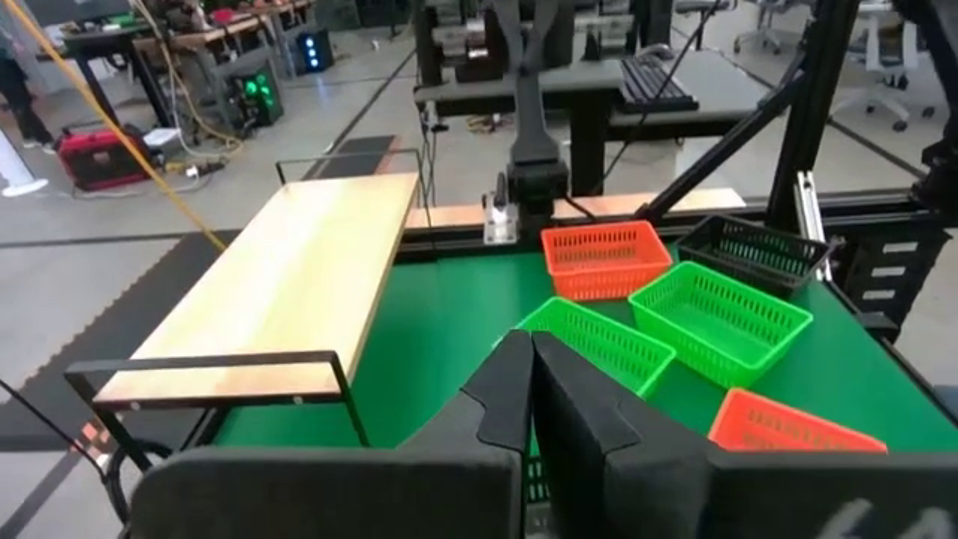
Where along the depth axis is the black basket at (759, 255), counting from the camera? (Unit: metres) Roughly 0.65 metres.
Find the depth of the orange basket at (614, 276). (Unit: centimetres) The orange basket at (614, 276) sits about 62 centimetres away.
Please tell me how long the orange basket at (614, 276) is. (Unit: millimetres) Roughly 167 millimetres.
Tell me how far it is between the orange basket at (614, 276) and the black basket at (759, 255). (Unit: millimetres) It's about 212 millimetres.
